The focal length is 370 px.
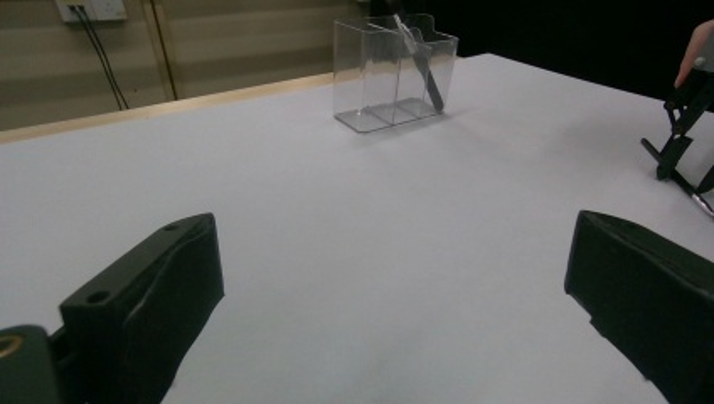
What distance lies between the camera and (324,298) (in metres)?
0.208

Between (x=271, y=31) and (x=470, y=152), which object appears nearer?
(x=470, y=152)

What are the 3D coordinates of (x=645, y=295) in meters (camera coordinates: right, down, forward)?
(0.053, 0.017, 0.067)

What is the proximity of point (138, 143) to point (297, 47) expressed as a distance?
144.4cm

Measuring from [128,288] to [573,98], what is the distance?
583 mm

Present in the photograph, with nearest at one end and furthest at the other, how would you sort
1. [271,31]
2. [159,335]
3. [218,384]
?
[159,335]
[218,384]
[271,31]

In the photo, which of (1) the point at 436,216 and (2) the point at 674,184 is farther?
(2) the point at 674,184

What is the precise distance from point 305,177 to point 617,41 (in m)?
0.926

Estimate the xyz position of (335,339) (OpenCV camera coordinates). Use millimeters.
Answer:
(-11, 70, 188)

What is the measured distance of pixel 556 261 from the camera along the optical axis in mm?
242

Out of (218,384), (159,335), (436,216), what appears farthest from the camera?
(436,216)

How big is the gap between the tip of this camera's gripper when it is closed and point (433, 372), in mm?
101

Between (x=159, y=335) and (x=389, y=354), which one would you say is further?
(x=389, y=354)

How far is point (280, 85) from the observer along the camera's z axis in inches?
22.19

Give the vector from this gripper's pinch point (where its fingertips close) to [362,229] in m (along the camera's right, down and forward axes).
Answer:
(-0.006, 0.012, 0.145)

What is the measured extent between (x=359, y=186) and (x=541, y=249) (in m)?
0.143

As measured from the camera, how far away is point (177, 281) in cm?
7.2

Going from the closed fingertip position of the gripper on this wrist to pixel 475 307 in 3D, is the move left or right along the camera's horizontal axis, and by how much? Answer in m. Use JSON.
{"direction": "right", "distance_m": 0.058}

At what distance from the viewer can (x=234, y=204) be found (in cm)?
27.5

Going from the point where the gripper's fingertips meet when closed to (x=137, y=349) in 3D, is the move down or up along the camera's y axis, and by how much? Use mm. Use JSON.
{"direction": "down", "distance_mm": 17}

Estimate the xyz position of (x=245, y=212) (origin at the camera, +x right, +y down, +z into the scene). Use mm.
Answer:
(-82, 8, 267)

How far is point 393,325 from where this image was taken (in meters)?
0.196

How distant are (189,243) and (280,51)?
5.530ft

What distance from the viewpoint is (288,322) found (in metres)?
0.195

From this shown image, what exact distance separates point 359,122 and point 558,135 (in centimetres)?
22.4

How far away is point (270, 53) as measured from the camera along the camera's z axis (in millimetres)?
1566

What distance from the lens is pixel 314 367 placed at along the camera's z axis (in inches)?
6.88
